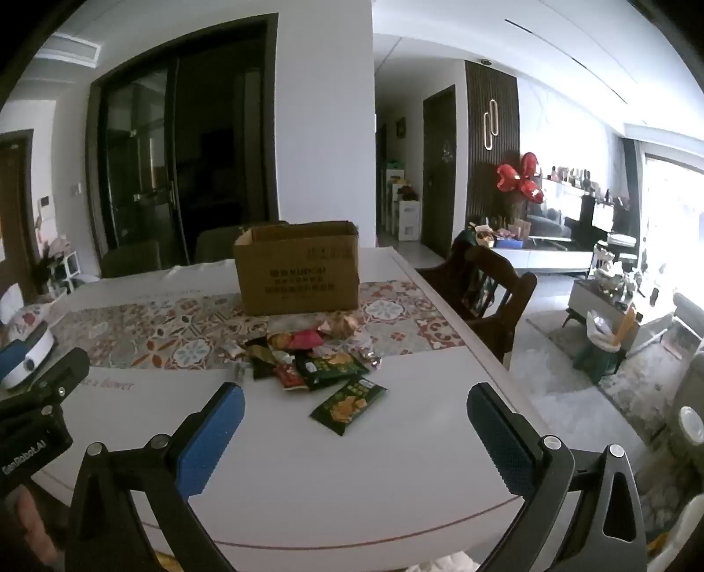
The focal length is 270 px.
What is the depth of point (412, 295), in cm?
59.6
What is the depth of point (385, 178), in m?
4.025
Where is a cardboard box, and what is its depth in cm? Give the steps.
Location: (299, 273)
Opposite edges: (236, 271), (358, 264)
Size in pixels = √((358 - 236)² + (271 - 264)²) = 122 px
Actual size ≈ 22.9 cm
Distance from the camera = focal length × actual size / size in pixels = 270 × 22.9 / 122 = 50.7 cm
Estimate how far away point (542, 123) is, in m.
2.053
